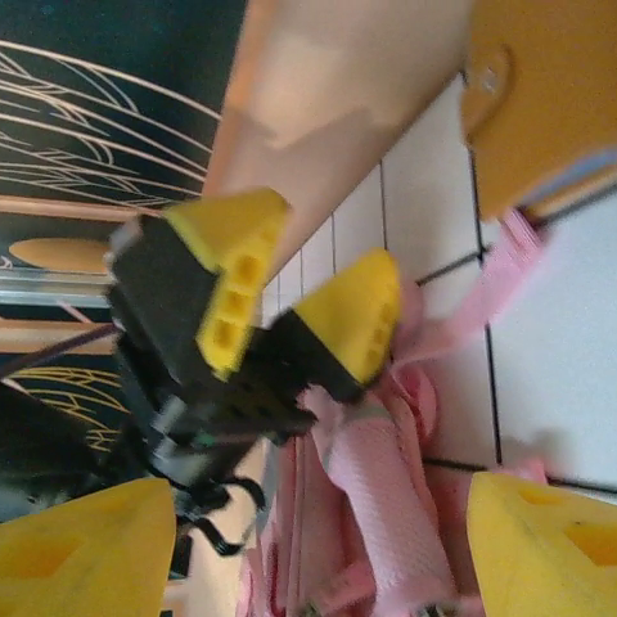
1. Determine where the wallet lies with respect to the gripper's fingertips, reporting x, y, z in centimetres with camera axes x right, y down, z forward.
[8.3, -10.8, 7.9]
